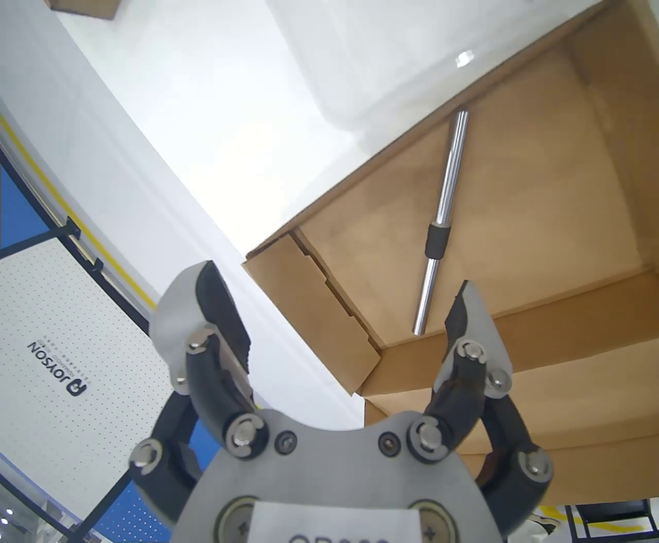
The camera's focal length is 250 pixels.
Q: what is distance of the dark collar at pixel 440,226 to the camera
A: 8.4 in
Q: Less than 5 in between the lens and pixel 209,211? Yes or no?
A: no
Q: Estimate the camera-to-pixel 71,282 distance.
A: 51.3 in
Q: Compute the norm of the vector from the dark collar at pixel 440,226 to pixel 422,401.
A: 7.1 in
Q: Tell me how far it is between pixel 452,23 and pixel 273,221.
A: 9.2 in
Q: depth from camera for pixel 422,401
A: 10.0 in
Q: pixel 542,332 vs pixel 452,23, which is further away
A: pixel 542,332
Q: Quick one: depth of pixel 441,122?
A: 7.2 in
